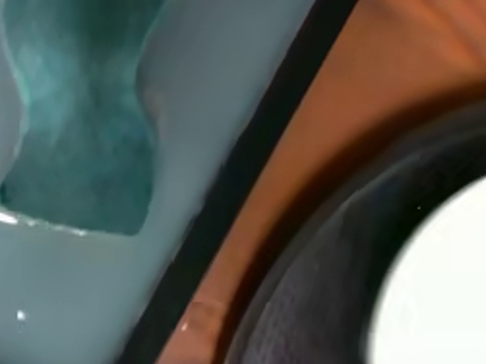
For this image, is the tray at (299, 361) less than 60 cm away from the camera? Yes
Please give distance of the tray at (299, 361) from the spot at (415, 67). About 15.7 cm
Camera distance of the spot at (415, 67)? About 32.4 cm
Tell me the distance between the camera and the spot at (467, 51). About 33.1 cm
how far is the spot at (463, 329) from the spot at (40, 320) in real life About 21.1 cm
